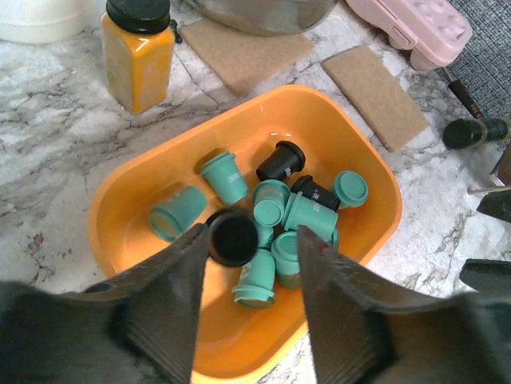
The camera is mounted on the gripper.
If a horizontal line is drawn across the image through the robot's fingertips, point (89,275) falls below it.
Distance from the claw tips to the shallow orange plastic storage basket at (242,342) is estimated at 0.131 meters.
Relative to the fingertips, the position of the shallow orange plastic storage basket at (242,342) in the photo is lower.
